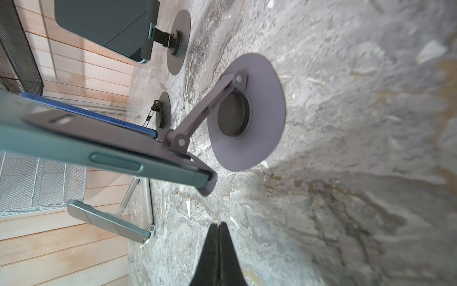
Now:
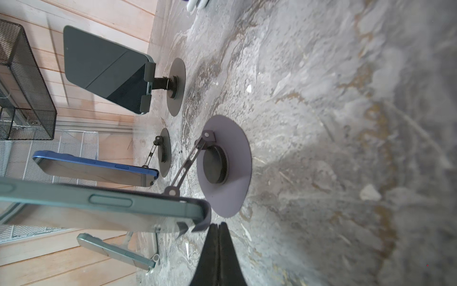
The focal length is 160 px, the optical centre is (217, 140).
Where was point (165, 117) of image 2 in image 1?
[165, 81]
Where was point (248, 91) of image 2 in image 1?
[270, 6]
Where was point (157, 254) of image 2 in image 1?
[153, 224]
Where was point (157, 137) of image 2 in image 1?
[155, 101]
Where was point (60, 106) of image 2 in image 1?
[47, 80]
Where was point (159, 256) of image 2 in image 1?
[155, 227]
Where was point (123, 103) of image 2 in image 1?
[122, 49]
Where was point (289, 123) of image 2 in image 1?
[323, 18]
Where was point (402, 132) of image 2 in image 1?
out of view
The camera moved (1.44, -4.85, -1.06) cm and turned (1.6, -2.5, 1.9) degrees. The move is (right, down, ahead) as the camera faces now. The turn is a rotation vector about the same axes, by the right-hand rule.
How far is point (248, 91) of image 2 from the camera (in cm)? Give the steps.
Match in image 1: (270, 6)
Lens distortion: small, but non-square pixels can throw off triangulation
Depth by eye ≈ 11.9 cm
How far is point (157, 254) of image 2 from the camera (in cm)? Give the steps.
Match in image 1: (153, 224)
Lens distortion: small, but non-square pixels can throw off triangulation
Depth by eye ≈ 32.4 cm
